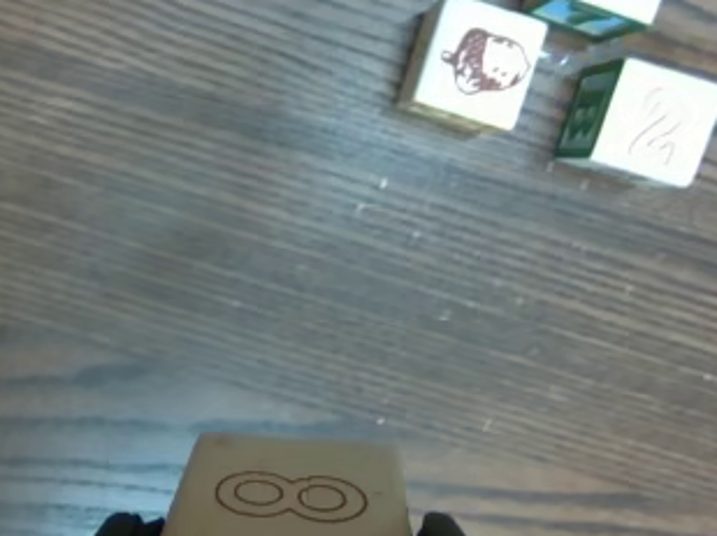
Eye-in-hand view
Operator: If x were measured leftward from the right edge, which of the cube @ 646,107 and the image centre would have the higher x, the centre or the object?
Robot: the centre
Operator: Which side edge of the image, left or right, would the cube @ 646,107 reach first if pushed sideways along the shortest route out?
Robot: right
